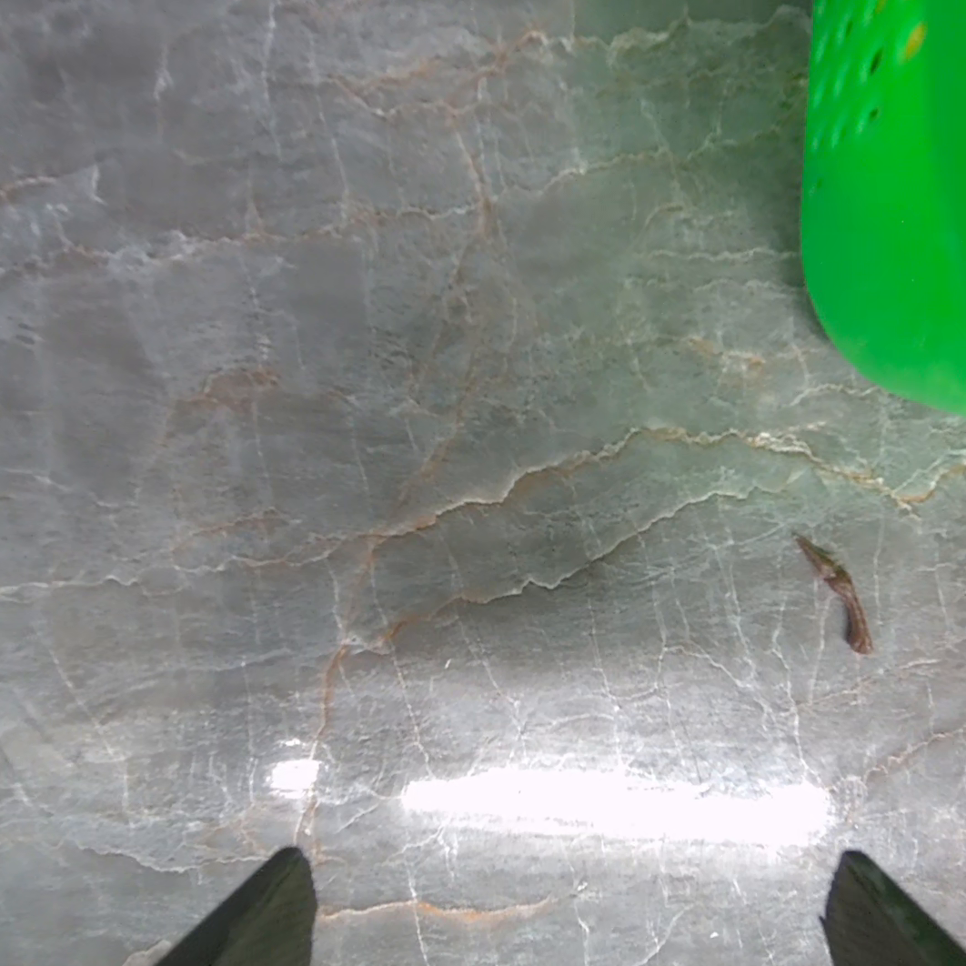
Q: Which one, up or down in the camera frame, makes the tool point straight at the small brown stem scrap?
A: Up
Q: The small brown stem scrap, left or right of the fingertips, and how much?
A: Right: 2.7 inches
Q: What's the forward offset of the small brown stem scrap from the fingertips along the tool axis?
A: 2.4 inches
